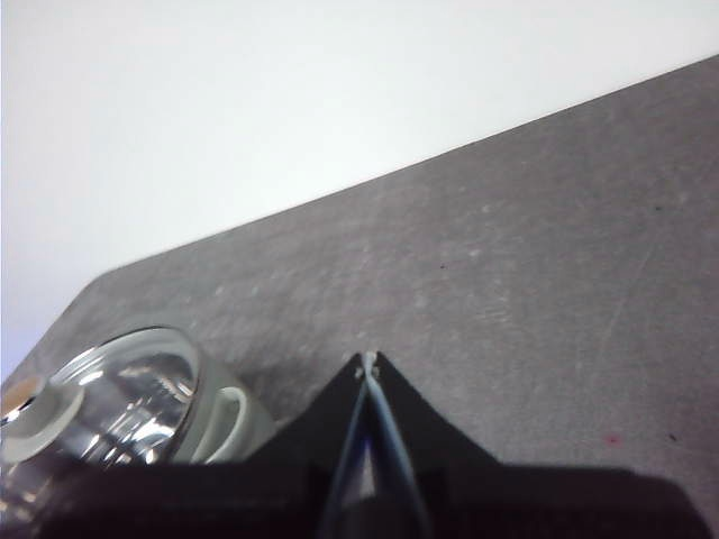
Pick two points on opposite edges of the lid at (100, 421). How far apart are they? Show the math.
Physical size ≈ 11.7 cm
Opposite edges: (100, 346), (100, 462)
Size in the image = 462 − 346 = 116 px
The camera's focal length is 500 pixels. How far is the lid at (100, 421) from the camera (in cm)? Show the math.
Depth = focal length × physical size ÷ size in the image = 500 × 11.7 ÷ 116 = 50.4 cm
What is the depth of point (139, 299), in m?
0.89
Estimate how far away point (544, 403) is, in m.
0.39
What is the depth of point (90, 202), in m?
0.95
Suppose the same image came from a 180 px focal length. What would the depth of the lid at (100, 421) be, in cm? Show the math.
Depth = focal length × physical size ÷ size in the image = 180 × 11.7 ÷ 116 = 18.2 cm
